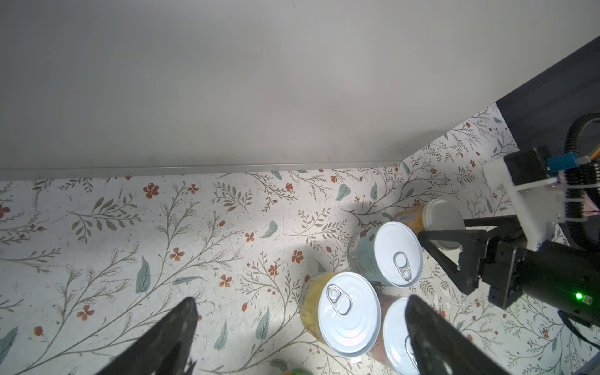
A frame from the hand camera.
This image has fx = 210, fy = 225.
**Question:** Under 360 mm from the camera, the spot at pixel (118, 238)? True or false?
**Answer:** True

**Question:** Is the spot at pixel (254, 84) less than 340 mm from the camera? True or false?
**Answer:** True

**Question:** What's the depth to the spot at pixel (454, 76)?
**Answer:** About 188 mm

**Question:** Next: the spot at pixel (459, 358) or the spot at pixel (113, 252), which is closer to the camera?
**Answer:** The spot at pixel (459, 358)

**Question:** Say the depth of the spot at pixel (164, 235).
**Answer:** About 246 mm

